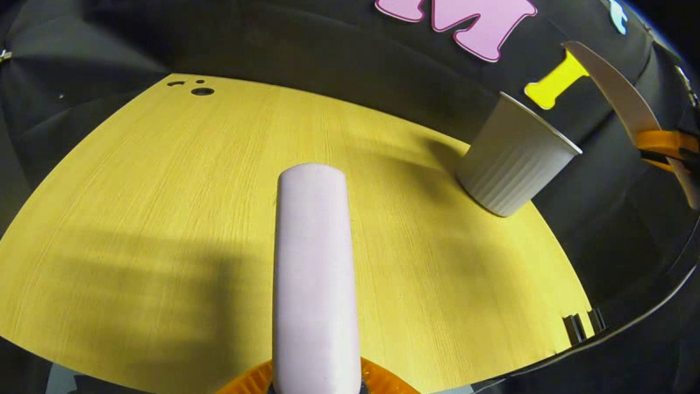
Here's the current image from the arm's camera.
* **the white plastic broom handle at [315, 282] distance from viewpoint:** 112 mm
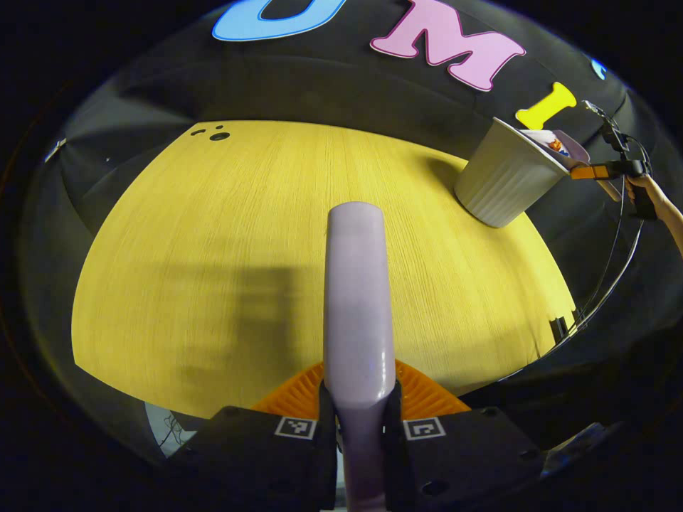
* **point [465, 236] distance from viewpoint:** 424 mm
